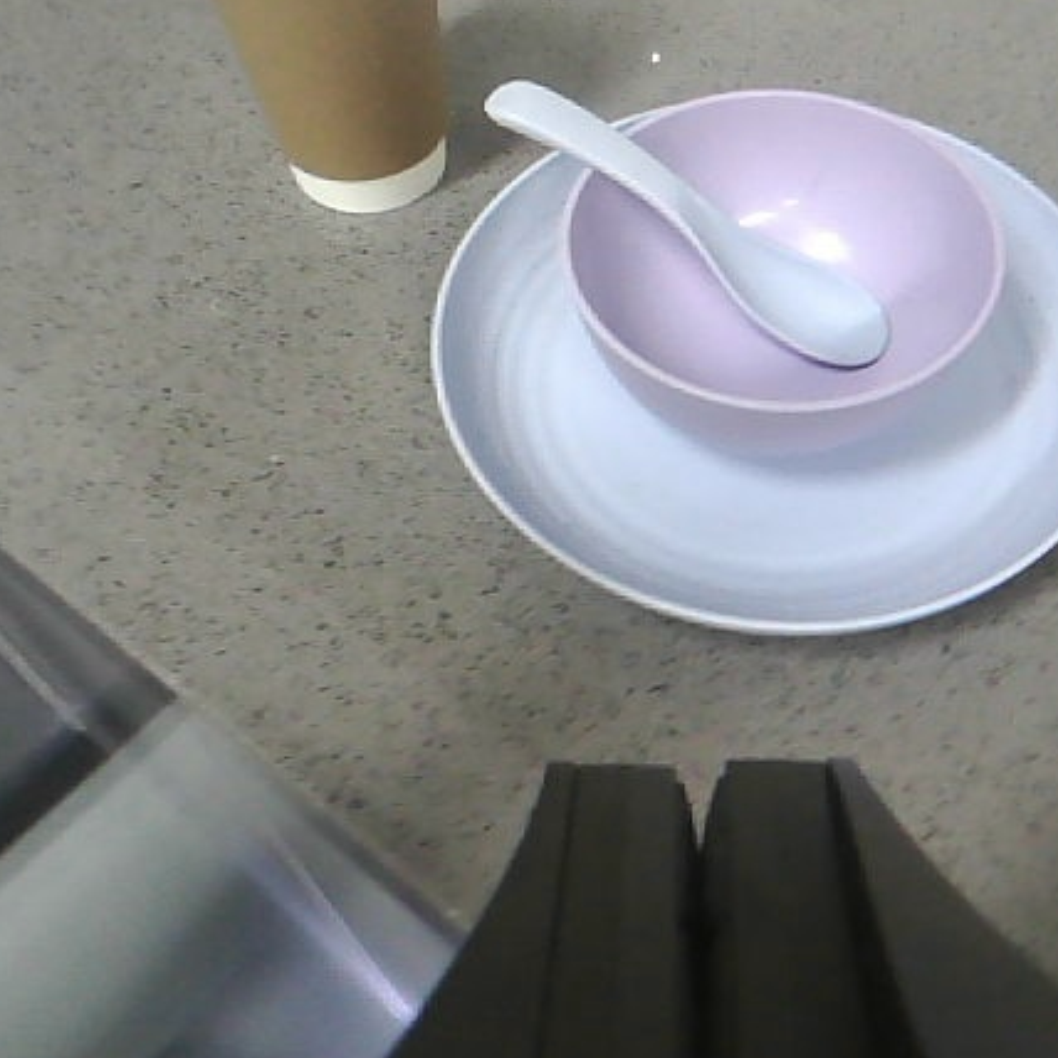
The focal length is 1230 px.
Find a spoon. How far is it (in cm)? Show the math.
Location: (700, 216)
Endpoints: (492, 91), (878, 355)
Size in pixels = √((878 - 492)² + (355 - 91)²) = 468 px
Actual size ≈ 14.8 cm
Depth = focal length × actual size / size in pixels = 1230 × 14.8 / 468 = 38.9 cm
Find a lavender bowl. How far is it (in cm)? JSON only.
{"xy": [651, 310], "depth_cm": 40.8}
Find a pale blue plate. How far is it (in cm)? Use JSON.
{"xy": [653, 503], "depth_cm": 38.3}
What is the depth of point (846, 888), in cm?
9.3
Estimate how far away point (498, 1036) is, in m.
0.07
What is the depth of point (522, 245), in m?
0.43
